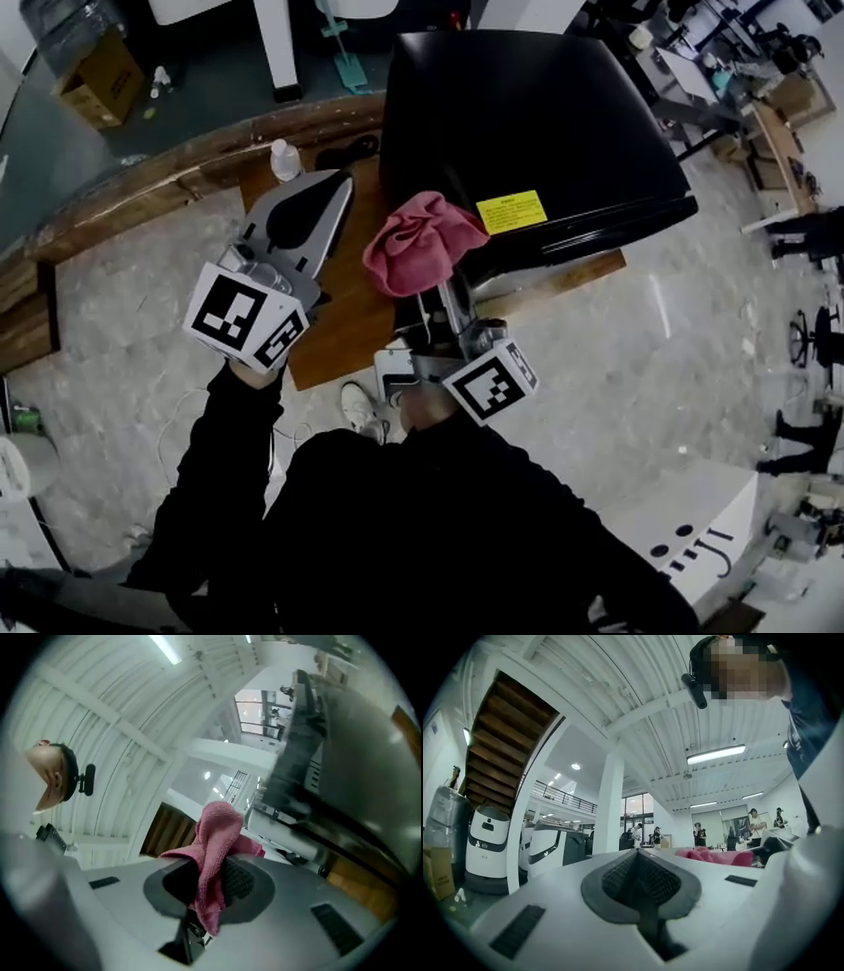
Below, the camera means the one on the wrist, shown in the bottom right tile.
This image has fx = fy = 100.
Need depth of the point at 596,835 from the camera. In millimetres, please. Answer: 1142 millimetres
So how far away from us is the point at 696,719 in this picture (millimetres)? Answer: 1198 millimetres
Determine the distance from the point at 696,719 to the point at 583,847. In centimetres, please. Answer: 258.3 centimetres
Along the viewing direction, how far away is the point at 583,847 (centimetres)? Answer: 118.5 centimetres
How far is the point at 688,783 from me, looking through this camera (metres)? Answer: 3.064 metres
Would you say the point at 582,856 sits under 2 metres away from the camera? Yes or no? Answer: Yes
